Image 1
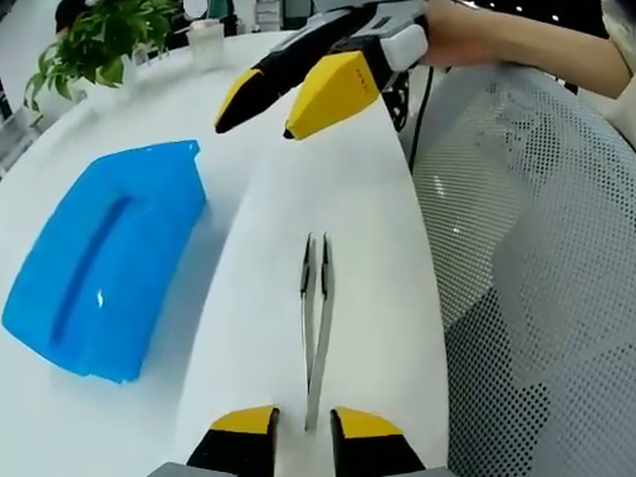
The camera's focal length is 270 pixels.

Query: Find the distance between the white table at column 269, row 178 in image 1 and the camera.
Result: 22.5 cm
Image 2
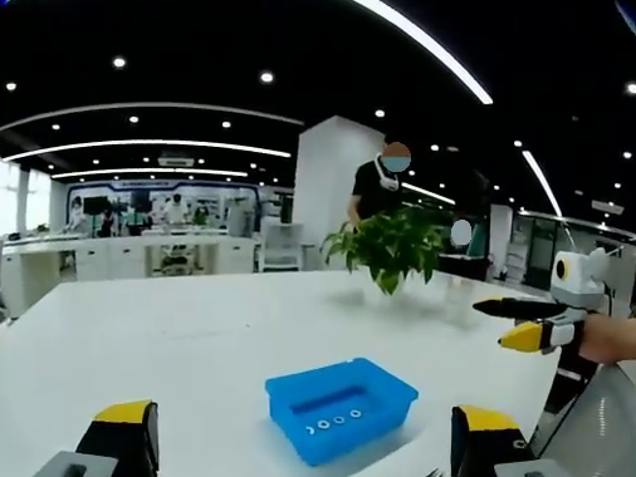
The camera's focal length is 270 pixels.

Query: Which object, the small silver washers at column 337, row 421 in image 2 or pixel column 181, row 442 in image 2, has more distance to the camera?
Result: The small silver washers at column 337, row 421 in image 2
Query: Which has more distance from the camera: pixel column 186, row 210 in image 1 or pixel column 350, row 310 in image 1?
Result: Pixel column 186, row 210 in image 1
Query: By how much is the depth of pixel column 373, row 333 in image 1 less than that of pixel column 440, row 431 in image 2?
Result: 11.9 cm
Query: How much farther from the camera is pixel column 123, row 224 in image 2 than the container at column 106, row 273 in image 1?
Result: 418.0 cm
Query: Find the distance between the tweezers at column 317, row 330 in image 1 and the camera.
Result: 14.1 cm
